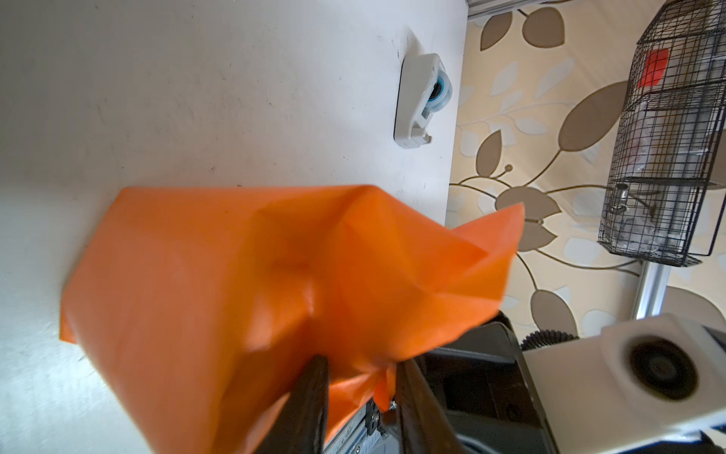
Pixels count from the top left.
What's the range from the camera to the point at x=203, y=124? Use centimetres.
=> 16.7 centimetres
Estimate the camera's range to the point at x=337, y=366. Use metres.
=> 0.091 metres
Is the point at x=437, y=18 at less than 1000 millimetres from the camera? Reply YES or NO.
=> YES
